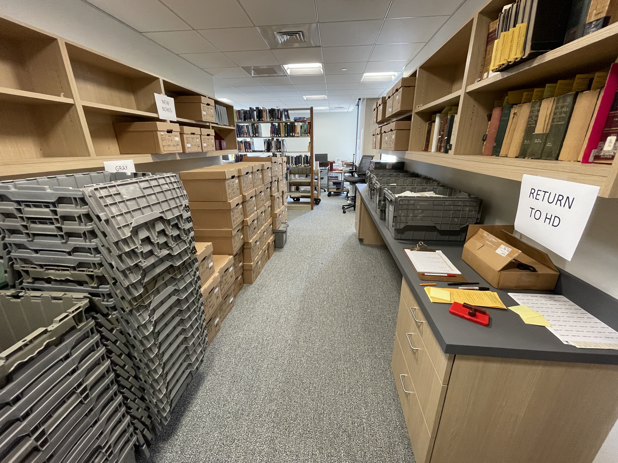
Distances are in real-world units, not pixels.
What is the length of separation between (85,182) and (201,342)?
1.07 m

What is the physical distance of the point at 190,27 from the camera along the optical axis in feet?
8.39

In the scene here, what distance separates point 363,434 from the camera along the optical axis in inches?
47.7

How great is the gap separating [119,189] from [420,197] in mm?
1607

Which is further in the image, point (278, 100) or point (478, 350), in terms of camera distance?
point (278, 100)

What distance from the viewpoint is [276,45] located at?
3049 millimetres

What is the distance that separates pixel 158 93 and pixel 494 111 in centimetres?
280

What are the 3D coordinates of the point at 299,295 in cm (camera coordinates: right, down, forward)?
(-9, 63, 234)

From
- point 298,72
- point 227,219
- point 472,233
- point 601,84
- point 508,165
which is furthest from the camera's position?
point 298,72

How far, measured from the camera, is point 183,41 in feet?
9.43

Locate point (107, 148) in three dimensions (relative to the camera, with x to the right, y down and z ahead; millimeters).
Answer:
(-1820, -751, 2135)

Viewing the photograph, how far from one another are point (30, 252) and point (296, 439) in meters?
1.42

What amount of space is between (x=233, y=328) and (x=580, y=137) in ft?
7.23

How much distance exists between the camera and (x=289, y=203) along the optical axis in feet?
19.2

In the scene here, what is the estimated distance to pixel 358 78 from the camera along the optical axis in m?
4.58

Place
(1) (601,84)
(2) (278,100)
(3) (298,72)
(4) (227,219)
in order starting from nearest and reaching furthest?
1. (1) (601,84)
2. (4) (227,219)
3. (3) (298,72)
4. (2) (278,100)

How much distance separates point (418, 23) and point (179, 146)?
284 centimetres

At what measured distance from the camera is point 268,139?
18.8 ft

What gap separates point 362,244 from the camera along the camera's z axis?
11.5ft

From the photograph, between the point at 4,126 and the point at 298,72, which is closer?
the point at 4,126

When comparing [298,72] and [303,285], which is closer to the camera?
[303,285]

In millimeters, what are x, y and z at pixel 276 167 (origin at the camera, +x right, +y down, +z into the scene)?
(-486, -966, 3543)

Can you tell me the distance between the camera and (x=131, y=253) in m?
0.88
